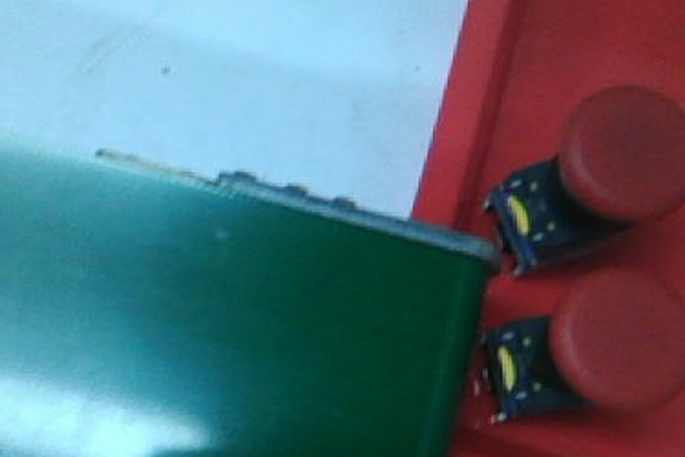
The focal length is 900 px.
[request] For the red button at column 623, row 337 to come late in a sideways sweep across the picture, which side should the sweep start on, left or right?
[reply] Left.
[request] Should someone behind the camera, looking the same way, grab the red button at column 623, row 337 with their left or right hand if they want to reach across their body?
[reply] Left.
